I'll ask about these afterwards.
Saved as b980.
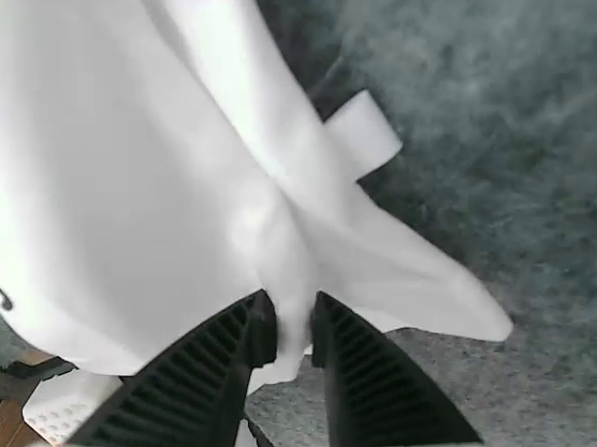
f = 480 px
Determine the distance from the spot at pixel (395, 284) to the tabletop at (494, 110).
4.3 centimeters.

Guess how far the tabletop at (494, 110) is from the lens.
8.7 centimeters.

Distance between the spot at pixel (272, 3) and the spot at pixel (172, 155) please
3.7 centimeters.

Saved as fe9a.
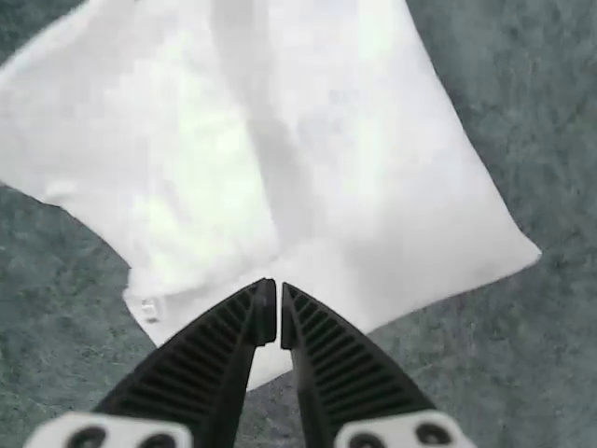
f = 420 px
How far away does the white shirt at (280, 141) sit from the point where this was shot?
17.6 centimeters.

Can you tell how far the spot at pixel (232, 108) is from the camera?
17.1 centimeters.

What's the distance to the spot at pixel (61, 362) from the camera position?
21.3 centimeters.

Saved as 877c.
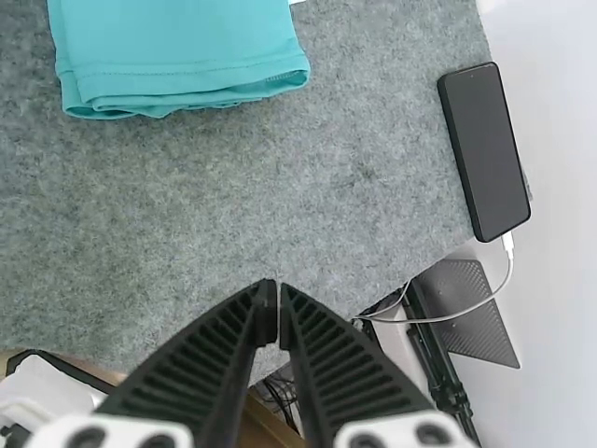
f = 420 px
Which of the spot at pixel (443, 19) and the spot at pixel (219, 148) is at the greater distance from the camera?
The spot at pixel (443, 19).

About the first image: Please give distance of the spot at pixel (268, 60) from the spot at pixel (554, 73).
4.9 centimeters.

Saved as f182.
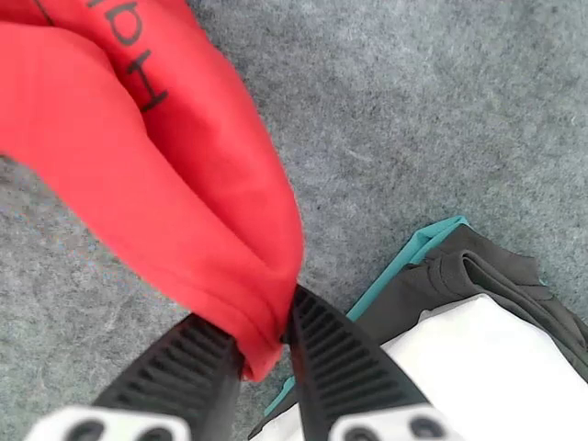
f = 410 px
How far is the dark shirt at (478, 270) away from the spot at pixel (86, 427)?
17.3 centimeters.

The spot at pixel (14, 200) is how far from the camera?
20.9 centimeters.

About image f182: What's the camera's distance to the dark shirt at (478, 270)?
19.5 centimeters.

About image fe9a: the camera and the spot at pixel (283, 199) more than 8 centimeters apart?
Yes.

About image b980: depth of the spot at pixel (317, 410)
18.0 centimeters.

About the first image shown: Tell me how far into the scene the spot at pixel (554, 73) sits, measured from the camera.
8.0 centimeters.

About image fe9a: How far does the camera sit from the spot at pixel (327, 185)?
18.4 centimeters.

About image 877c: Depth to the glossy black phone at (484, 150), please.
41.2 centimeters.

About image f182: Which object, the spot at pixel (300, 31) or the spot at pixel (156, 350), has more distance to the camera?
The spot at pixel (300, 31).

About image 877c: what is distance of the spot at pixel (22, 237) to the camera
23.1 centimeters.

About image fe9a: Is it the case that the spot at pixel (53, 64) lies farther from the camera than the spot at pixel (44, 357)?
No.

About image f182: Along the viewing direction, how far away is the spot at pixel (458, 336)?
18.8 centimeters.

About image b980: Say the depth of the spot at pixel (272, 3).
8.3 centimeters.

